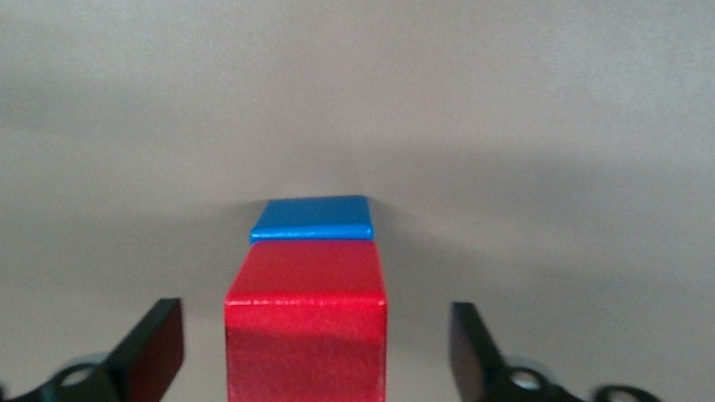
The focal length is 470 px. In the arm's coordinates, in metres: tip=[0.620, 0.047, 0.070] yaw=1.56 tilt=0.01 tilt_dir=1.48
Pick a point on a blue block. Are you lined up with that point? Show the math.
Blue block: pixel (316, 218)
Where the gripper would land: (321, 315)
Offset right in the picture ≈ -0.003 m
Offset up in the picture ≈ 0.025 m
Picture right, in the arm's axes = (cos(yaw), sin(yaw)) = (cos(1.56), sin(1.56)) = (0.011, 1.000)
Picture up, in the arm's axes = (-sin(yaw), cos(yaw)) = (-1.000, 0.011)
Move = offset right * picture right + offset up * picture up = -0.003 * (0.011, 1.000) + 0.025 * (-1.000, 0.011) = (-0.025, -0.003) m
Goal = tip + move = (0.620, 0.047) + (-0.025, -0.003) = (0.595, 0.044) m
Distance to move = sqrt((-0.025)^2 + (-0.003)^2) = 0.025 m
Lined up (within 0.02 m)? 0.025 >= 0.02, so no
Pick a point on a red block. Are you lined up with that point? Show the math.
Red block: pixel (305, 300)
Where the gripper would land: (321, 315)
Offset right in the picture ≈ -0.002 m
Offset up in the picture ≈ 0.019 m
Picture right, in the arm's axes = (cos(yaw), sin(yaw)) = (cos(1.56), sin(1.56)) = (0.011, 1.000)
Picture up, in the arm's axes = (-sin(yaw), cos(yaw)) = (-1.000, 0.011)
Move = offset right * picture right + offset up * picture up = -0.002 * (0.011, 1.000) + 0.019 * (-1.000, 0.011) = (-0.019, -0.002) m
Goal = tip + move = (0.620, 0.047) + (-0.019, -0.002) = (0.601, 0.045) m
Distance to move = sqrt((-0.019)^2 + (-0.002)^2) = 0.019 m
Lined up (within 0.02 m)? 0.019 < 0.02, so yes
